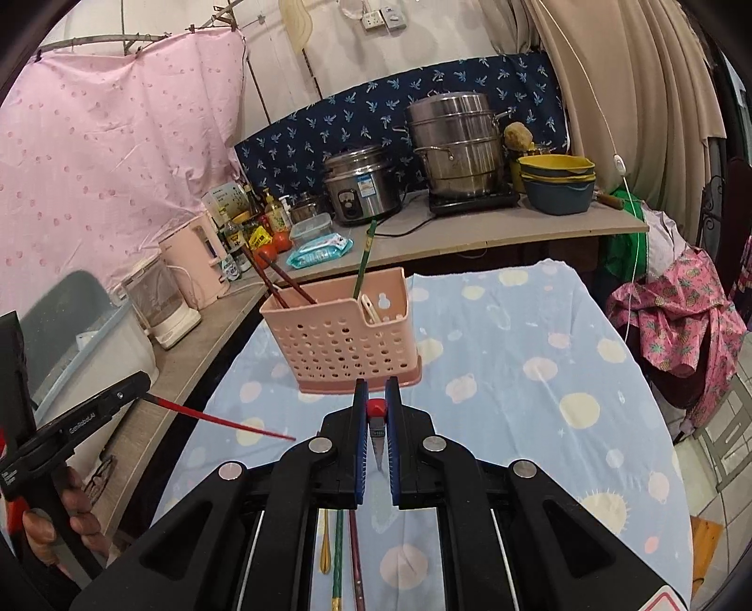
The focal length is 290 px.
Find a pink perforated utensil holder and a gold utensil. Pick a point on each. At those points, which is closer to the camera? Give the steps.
Pink perforated utensil holder: at (339, 339), depth ≈ 35.1 cm
Gold utensil: at (325, 545), depth ≈ 22.7 cm
Compare the depths: 22.7 < 35.1
Closer to the camera: gold utensil
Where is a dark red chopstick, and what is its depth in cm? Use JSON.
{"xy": [357, 564], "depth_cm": 20.5}
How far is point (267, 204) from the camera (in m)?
1.083
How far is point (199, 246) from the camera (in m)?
0.691
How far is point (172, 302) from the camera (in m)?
0.633
